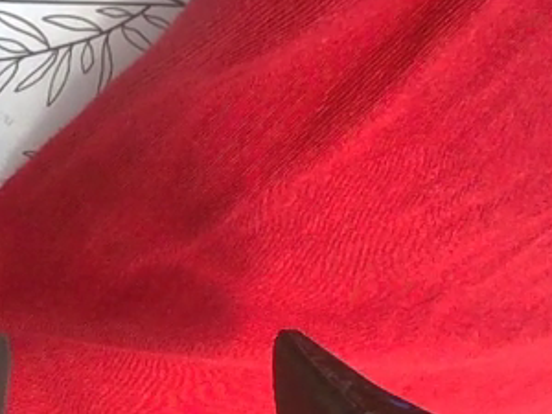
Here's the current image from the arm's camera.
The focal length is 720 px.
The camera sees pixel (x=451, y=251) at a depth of 189 mm.
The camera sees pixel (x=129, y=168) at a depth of 125 mm.
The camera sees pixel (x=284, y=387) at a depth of 138 mm.
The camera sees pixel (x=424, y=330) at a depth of 209 mm.
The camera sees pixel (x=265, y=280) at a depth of 165 mm.
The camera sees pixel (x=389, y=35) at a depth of 130 mm.
